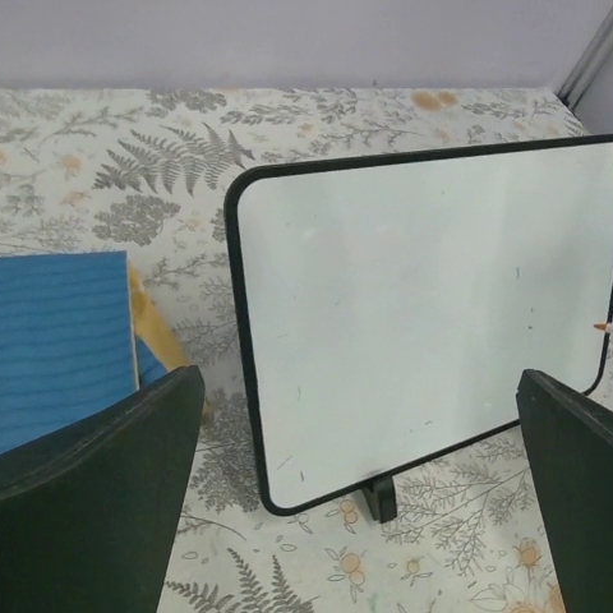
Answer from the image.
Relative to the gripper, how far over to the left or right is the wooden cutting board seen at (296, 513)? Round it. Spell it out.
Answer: wooden cutting board not visible
